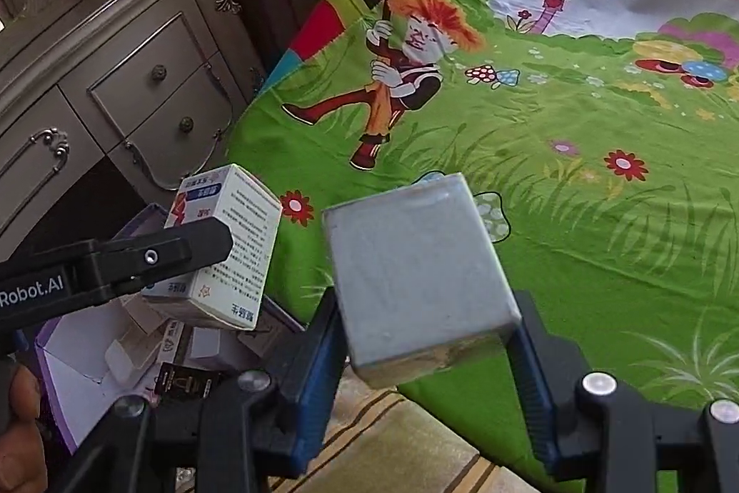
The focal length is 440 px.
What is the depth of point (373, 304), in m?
0.101
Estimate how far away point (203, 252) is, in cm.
15.4
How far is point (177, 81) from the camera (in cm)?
64.4
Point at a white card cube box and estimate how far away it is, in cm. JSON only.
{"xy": [423, 292], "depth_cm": 10.3}
